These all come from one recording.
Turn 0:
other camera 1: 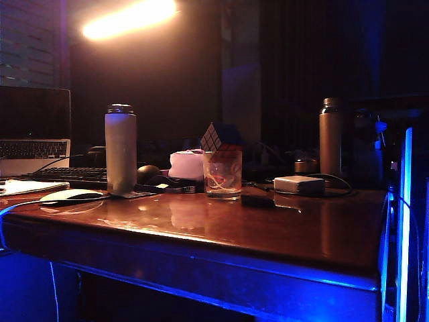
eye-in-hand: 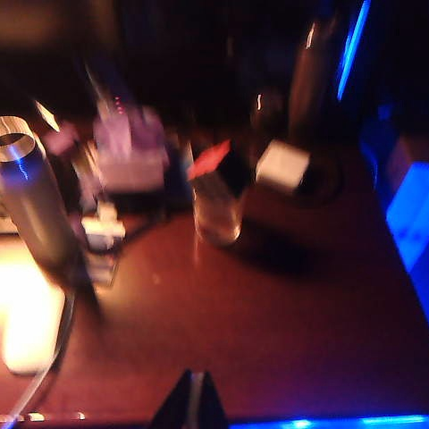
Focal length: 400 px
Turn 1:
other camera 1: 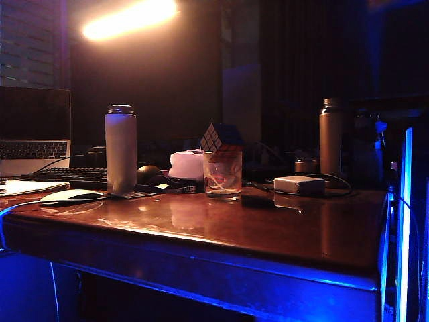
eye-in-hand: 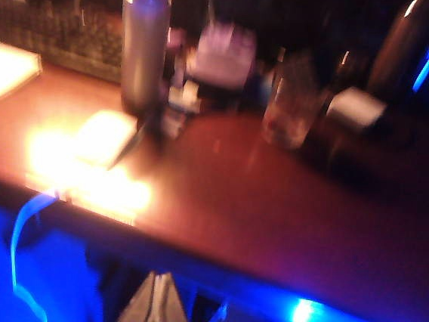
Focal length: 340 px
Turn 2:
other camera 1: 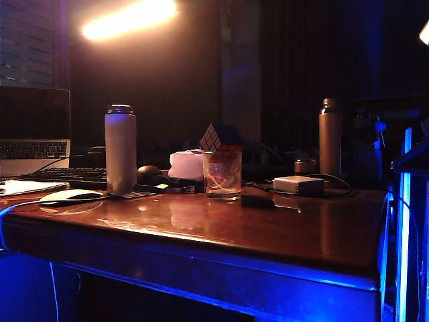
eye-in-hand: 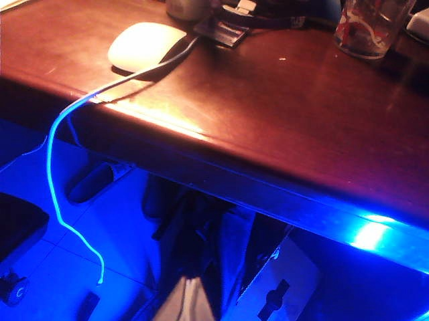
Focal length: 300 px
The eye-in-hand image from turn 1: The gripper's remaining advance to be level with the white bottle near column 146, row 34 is 43.0 centimetres.
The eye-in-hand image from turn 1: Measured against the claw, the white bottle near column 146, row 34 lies left.
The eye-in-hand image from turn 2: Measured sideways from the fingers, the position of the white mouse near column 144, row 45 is 7.5 centimetres to the left.
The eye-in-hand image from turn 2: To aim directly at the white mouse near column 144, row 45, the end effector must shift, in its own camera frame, up.
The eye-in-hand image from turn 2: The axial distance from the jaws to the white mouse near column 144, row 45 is 28.7 centimetres.
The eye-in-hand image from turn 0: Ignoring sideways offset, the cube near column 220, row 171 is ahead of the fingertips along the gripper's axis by 43.0 centimetres.
